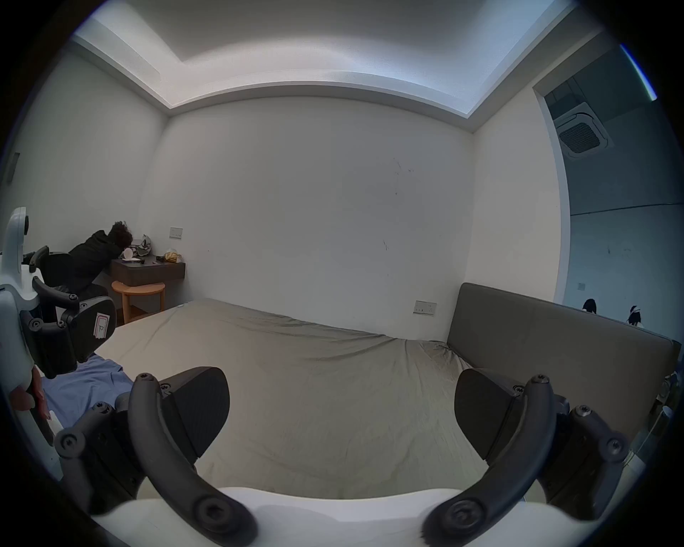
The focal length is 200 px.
[INFO] camera-to-spot at pixel (230, 310) distance: 1.31 m
[INFO] the spot at pixel (256, 198) z-depth: 1.38 m
[INFO] the spot at pixel (201, 232) ↔ the spot at pixel (230, 310) distance: 0.71 m
[INFO] farther object (the spot at pixel (379, 449) | the spot at pixel (511, 316)): the spot at pixel (511, 316)
[INFO] the spot at pixel (256, 198) distance from the spot at pixel (385, 165): 1.00 m
[INFO] the spot at pixel (511, 316) / the spot at pixel (292, 206) distance: 1.54 m
[INFO] depth reading for the spot at pixel (385, 165): 1.35 m
[INFO] the spot at pixel (292, 206) depth value: 1.38 m
